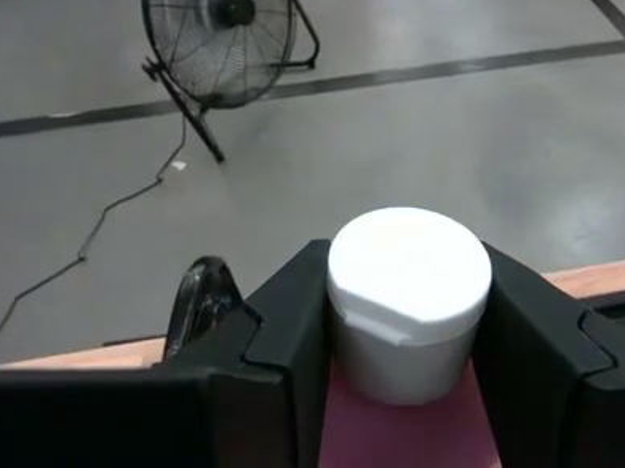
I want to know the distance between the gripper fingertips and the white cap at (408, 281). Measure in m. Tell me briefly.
My estimate: 0.026 m.
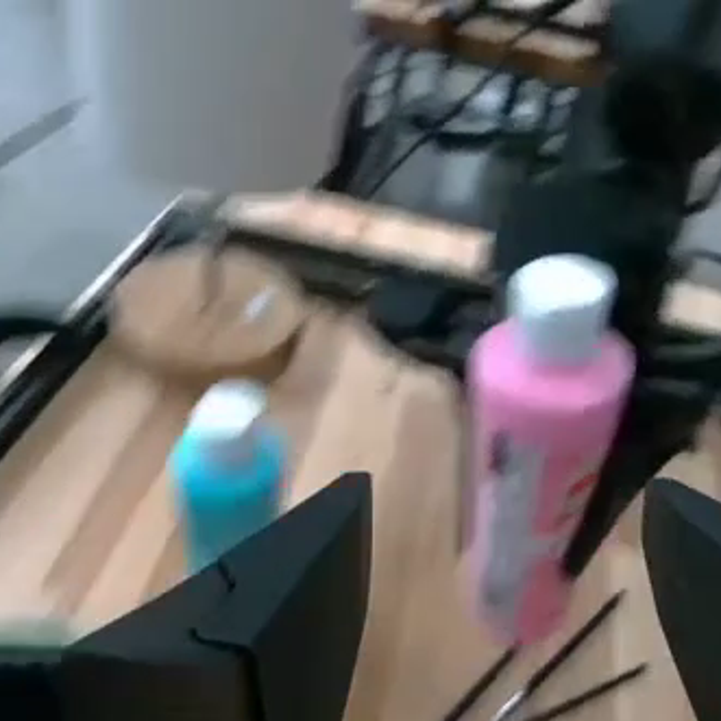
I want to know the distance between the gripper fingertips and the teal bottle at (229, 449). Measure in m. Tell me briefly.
My estimate: 0.216 m.
